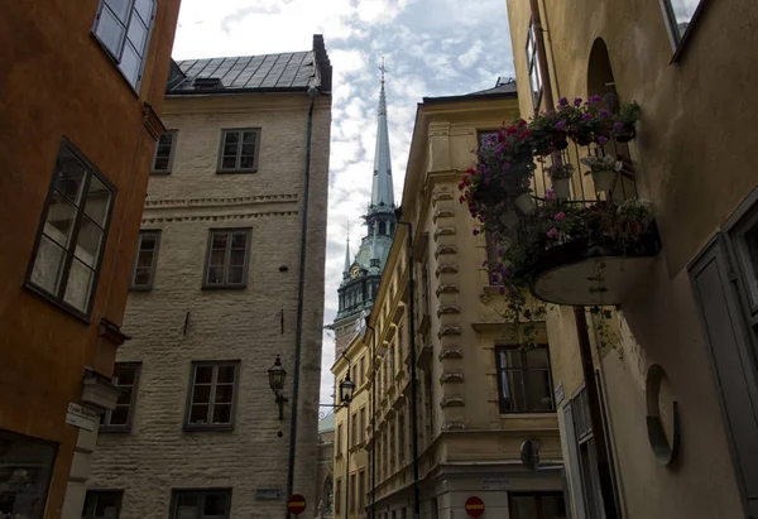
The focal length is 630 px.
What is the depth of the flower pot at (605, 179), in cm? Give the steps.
Endpoints: (591, 173), (617, 173)
Actual size ~ 22.3 cm
Size in pixels = 617 - 591 = 26 px
Distance = focal length * actual size / size in pixels = 630 * 22.3 / 26 = 540.3 cm
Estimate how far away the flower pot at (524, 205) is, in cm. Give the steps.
Endpoints: (525, 192), (525, 215)
Actual size ~ 20.2 cm
Size in pixels = 215 - 192 = 23 px
Distance = focal length * actual size / size in pixels = 630 * 20.2 / 23 = 553.3 cm
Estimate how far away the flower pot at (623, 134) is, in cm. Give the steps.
Endpoints: (613, 133), (636, 133)
Actual size ~ 20.1 cm
Size in pixels = 636 - 613 = 23 px
Distance = focal length * actual size / size in pixels = 630 * 20.1 / 23 = 550.6 cm
